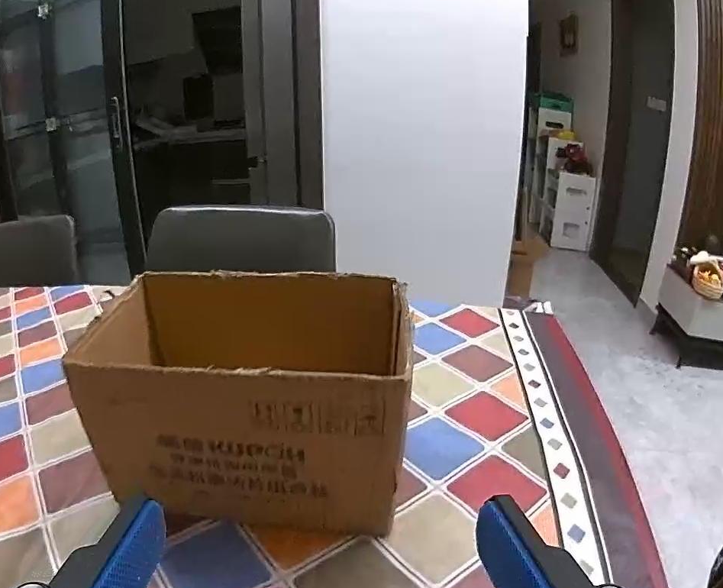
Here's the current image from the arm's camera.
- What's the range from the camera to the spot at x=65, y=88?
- About 1433 millimeters.
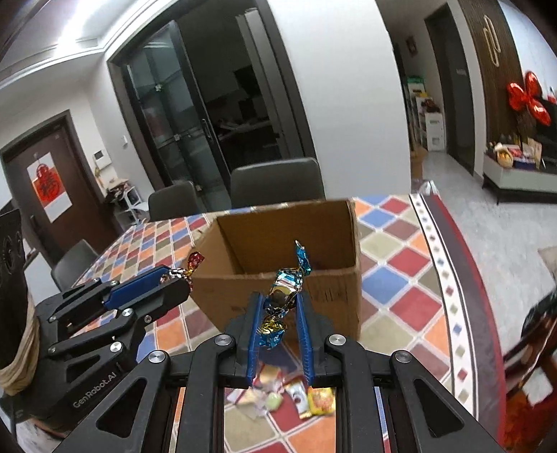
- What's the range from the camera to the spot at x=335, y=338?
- About 74 millimeters.
